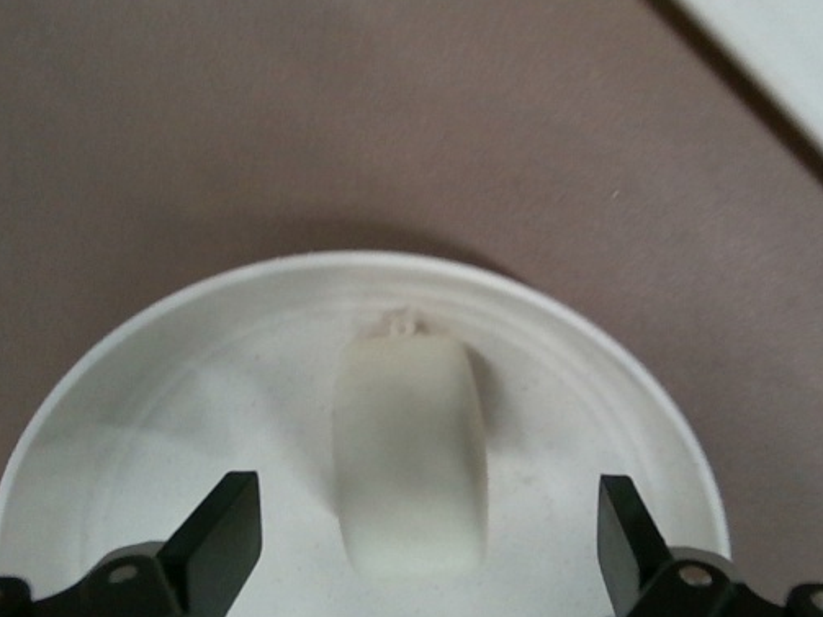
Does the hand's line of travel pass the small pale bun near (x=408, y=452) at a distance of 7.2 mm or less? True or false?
false
